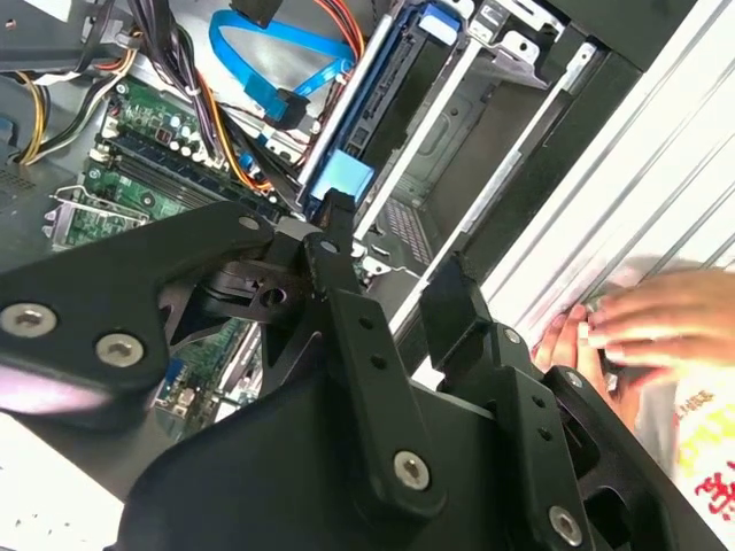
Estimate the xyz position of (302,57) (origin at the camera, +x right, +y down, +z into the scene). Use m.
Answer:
(-0.047, -0.161, 0.338)

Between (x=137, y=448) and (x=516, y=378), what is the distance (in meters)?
0.071

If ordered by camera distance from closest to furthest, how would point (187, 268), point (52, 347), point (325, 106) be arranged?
point (52, 347) < point (187, 268) < point (325, 106)

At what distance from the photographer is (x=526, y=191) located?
208 mm

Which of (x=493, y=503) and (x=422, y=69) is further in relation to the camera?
(x=422, y=69)

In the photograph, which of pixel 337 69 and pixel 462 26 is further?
pixel 337 69

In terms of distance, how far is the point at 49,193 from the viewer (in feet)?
1.096

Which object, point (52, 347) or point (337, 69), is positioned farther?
point (337, 69)

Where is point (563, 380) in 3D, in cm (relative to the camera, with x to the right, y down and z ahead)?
(4.9, 2.6, 11.2)

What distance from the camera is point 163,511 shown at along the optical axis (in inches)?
2.01

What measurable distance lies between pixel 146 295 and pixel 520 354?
0.088 metres

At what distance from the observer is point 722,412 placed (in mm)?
573

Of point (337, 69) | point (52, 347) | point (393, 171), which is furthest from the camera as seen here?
point (337, 69)

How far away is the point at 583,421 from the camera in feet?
0.341

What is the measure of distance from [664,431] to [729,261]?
28.2 cm

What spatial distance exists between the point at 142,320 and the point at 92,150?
0.325 m

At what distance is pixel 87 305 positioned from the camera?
66 mm

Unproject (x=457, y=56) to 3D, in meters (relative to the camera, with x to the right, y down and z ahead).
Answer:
(0.041, -0.097, 0.203)

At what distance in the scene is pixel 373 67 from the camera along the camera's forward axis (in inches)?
8.24

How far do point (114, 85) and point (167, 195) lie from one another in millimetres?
85

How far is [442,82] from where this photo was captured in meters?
0.207

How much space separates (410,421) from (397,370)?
0.037 feet

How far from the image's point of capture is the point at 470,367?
115 mm
